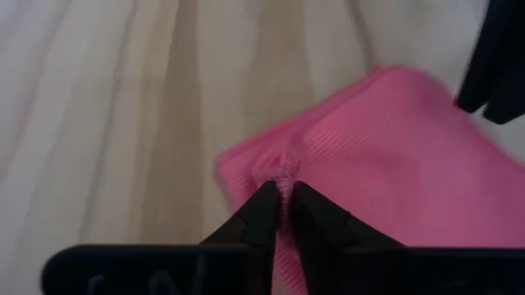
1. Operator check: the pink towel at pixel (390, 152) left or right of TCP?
right
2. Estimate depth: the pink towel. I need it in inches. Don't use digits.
six inches
